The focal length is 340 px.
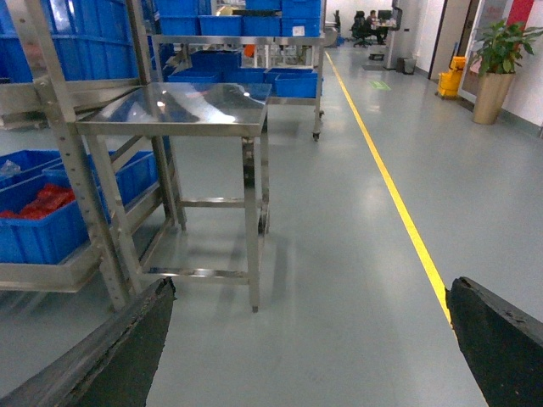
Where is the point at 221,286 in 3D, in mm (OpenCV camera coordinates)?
(-247, 332, 1513)

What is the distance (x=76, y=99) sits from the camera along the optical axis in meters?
1.010

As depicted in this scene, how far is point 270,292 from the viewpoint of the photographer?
4.856 feet

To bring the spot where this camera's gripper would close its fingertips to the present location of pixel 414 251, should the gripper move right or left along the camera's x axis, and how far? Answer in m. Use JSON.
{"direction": "right", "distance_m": 0.697}

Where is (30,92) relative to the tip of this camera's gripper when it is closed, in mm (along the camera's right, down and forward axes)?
(-648, -332, 778)

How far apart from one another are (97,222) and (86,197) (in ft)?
0.316

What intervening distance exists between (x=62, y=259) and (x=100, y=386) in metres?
1.259

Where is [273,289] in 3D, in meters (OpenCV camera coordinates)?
(-0.014, 0.343, 1.496)

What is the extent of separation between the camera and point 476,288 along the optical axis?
9.5 cm

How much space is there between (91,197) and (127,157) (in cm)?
20.0

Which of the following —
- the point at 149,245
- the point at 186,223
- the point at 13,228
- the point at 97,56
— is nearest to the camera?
the point at 13,228

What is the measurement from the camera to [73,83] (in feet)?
3.480

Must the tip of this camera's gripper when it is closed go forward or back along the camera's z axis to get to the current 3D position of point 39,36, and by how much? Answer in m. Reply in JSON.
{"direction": "forward", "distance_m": 0.738}

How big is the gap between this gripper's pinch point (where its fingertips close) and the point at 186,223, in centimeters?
194.2

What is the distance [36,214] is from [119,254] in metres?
0.327

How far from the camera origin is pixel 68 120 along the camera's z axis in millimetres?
956

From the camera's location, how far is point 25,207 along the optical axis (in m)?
1.295

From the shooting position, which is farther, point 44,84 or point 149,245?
point 149,245

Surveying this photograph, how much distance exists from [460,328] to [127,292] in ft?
4.695

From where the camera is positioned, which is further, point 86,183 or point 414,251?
point 414,251

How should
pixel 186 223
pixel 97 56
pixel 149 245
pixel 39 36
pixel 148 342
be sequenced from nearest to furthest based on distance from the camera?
pixel 148 342, pixel 39 36, pixel 97 56, pixel 149 245, pixel 186 223

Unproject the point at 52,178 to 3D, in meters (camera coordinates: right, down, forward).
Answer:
(-0.957, -0.142, 1.445)

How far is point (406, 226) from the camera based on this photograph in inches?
76.69

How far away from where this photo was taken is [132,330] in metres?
0.075

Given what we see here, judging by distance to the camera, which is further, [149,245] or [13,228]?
[149,245]

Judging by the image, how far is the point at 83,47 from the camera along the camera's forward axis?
1.184m

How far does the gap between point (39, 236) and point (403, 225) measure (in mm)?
1720
